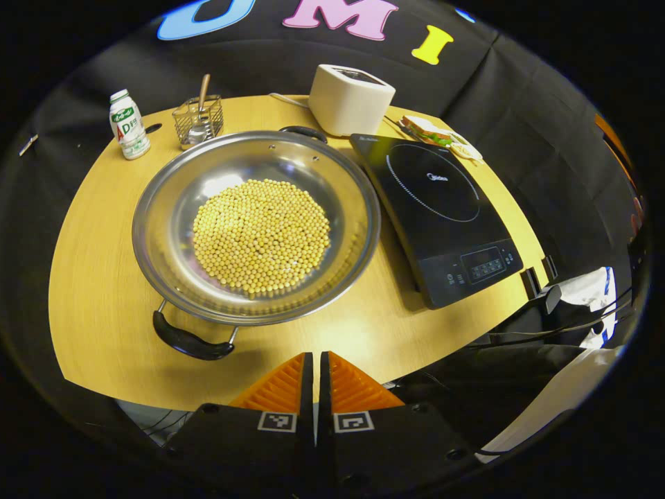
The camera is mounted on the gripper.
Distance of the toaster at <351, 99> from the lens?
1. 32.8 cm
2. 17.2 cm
1
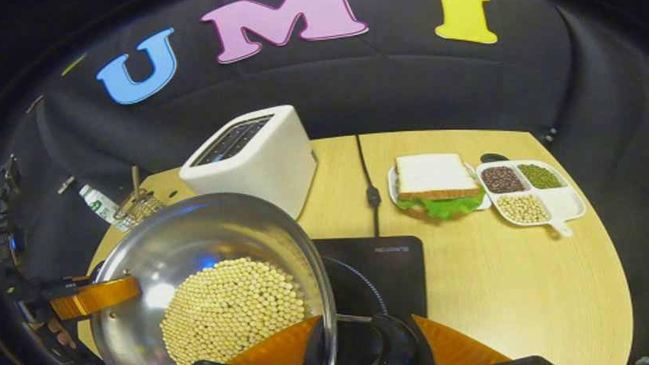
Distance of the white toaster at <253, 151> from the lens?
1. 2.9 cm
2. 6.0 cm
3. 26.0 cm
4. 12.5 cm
3
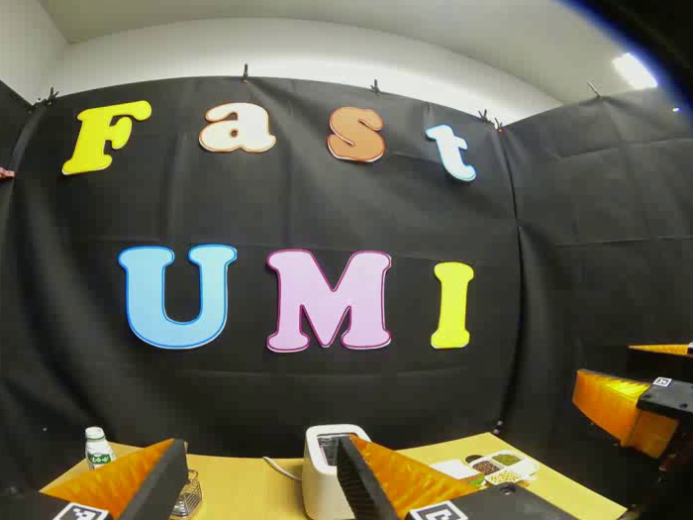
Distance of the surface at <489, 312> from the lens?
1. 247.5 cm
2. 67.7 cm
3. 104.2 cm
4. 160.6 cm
3
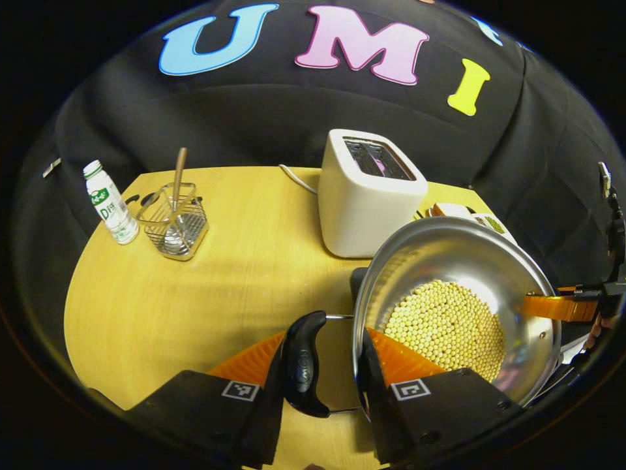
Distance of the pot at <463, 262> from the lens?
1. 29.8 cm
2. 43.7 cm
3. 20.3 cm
3
